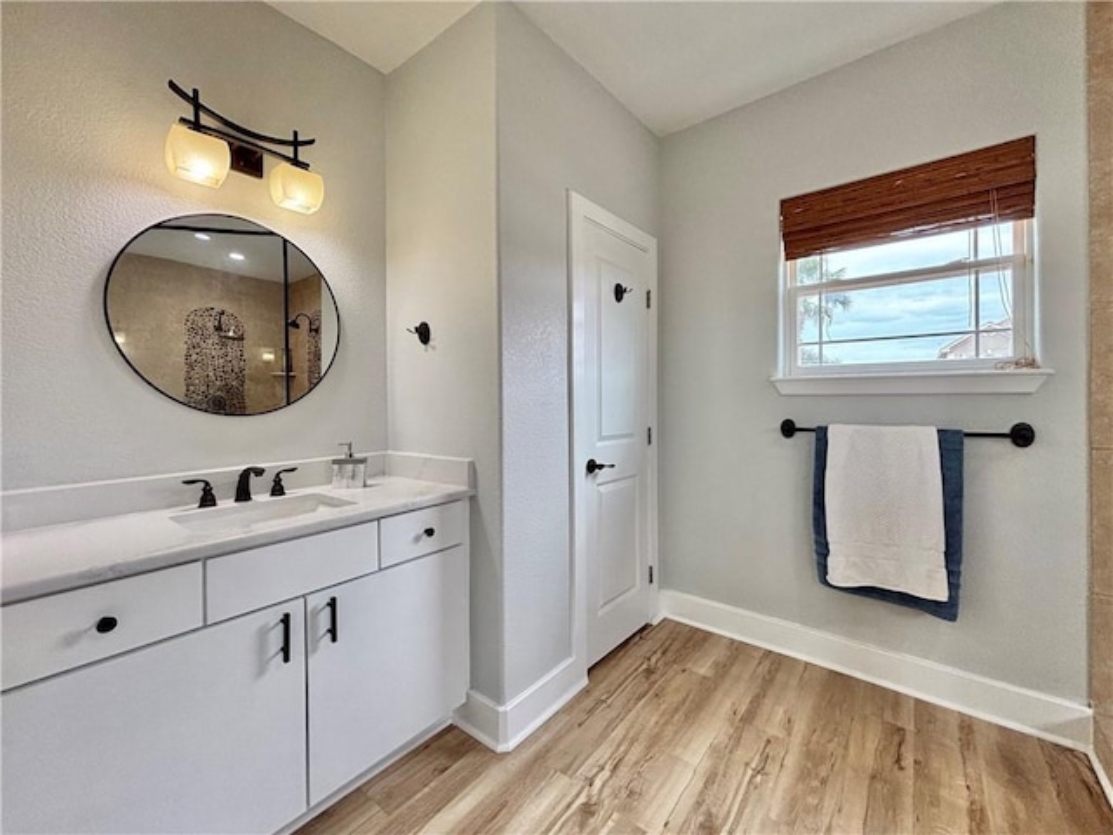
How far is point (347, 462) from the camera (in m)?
1.794
